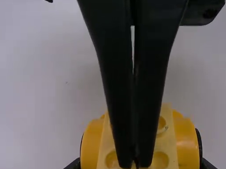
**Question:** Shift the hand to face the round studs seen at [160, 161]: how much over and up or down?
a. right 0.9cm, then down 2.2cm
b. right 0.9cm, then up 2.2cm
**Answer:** b.

